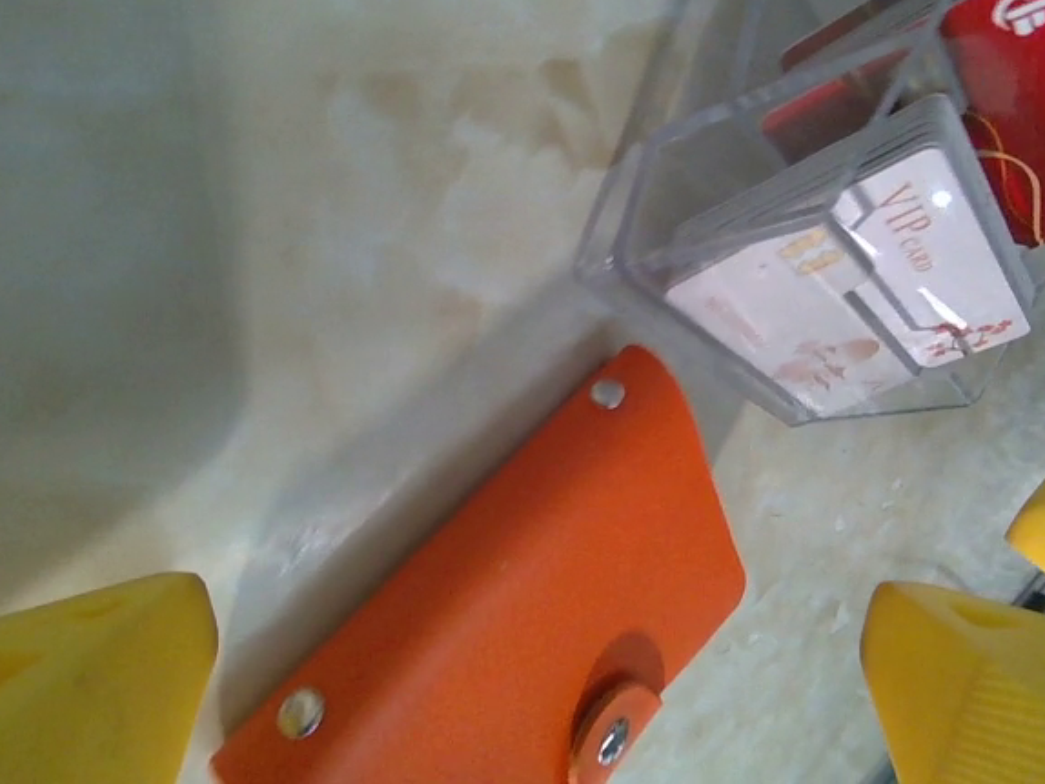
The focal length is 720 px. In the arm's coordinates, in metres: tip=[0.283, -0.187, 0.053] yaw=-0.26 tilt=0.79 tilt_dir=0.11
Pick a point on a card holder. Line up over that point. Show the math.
Card holder: pixel (508, 621)
Spot straight below the gripper: (379, 520)
Offset right in the picture ≈ 0.015 m
Offset up in the picture ≈ -0.018 m
Picture right, in the arm's axes = (cos(yaw), sin(yaw)) = (cos(-0.26), sin(-0.26)) = (0.966, -0.257)
Picture up, in the arm's axes = (-sin(yaw), cos(yaw)) = (0.257, 0.966)
Move = offset right × picture right + offset up × picture up = 0.015 × (0.966, -0.257) + (-0.018) × (0.257, 0.966) = (0.010, -0.021) m
New position = tip + move = (0.283, -0.187) + (0.010, -0.021) = (0.293, -0.208) m
Distance to move = √(0.010² + (-0.021)²) = 0.023 m
Already lined up (within 0.02 m)? 0.023 ≥ 0.02, so no
